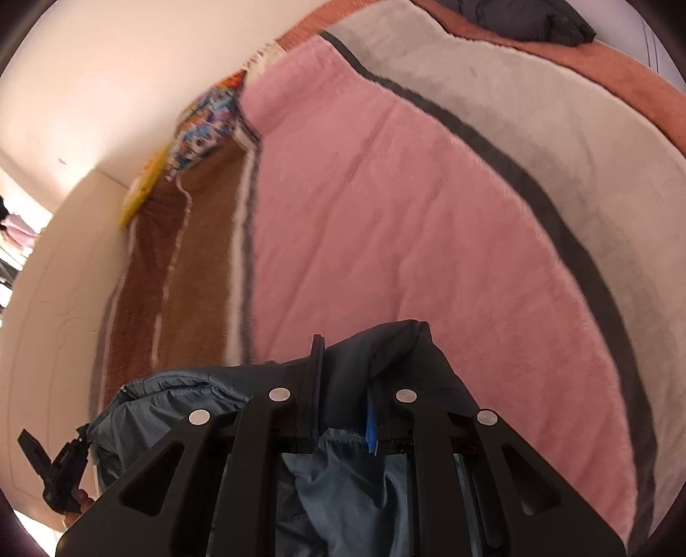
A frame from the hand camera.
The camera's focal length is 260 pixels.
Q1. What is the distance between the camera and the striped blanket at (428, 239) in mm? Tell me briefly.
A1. About 251 millimeters from the camera.

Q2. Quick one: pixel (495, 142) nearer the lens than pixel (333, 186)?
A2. Yep.

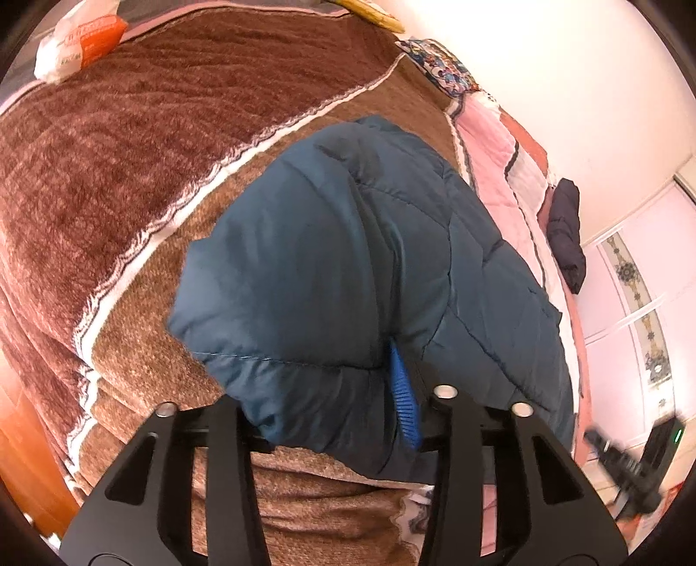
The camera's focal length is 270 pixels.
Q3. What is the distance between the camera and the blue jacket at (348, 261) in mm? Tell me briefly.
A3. About 110 millimeters from the camera.

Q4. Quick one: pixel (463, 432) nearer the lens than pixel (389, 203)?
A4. Yep.

